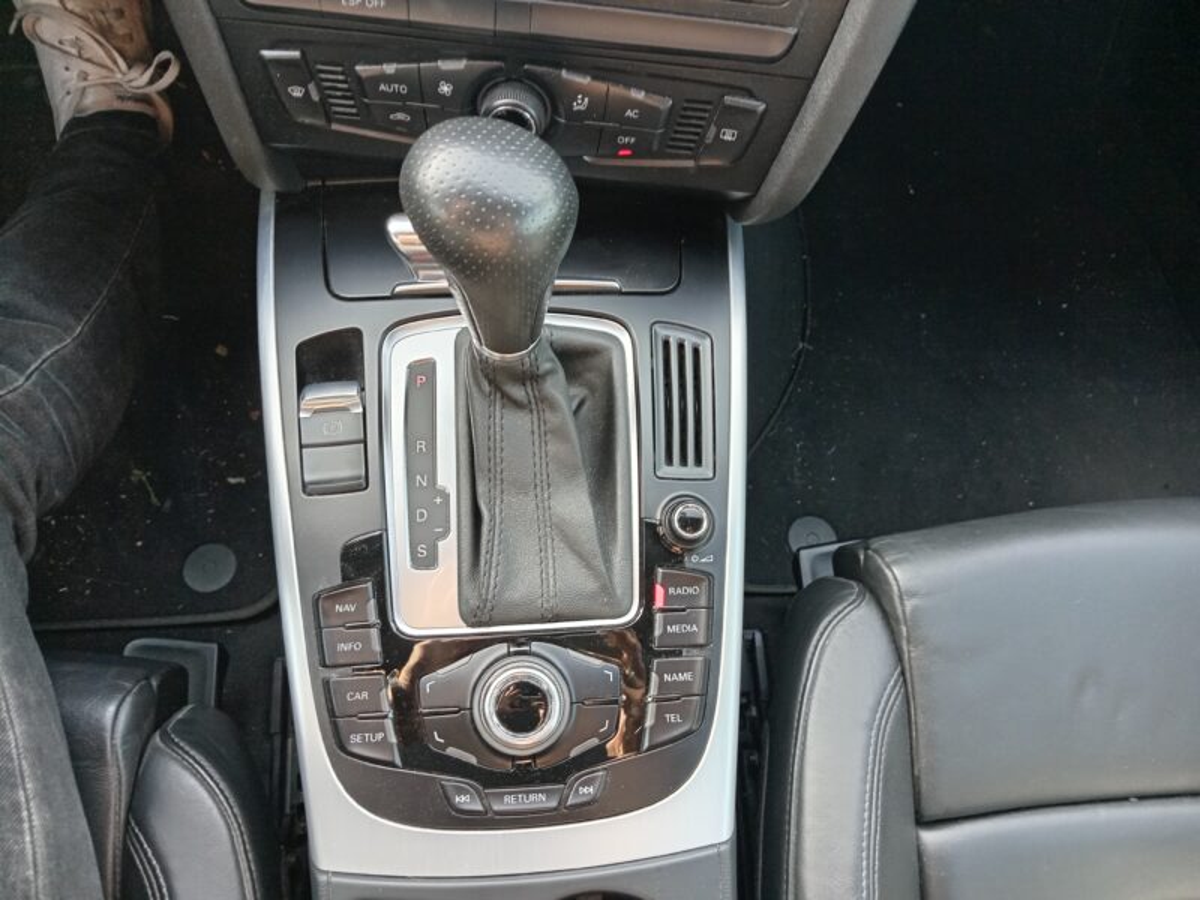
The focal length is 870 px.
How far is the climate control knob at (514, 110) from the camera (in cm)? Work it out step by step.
Edge pixels: (480, 95), (550, 120)
True size ≈ 3.2 cm
Size in pixels = √((550 − 480)² + (120 − 95)²) = 74 px
Distance from the camera = focal length × true size ÷ size in pixels = 870 × 3.2 ÷ 74 = 37.6 cm
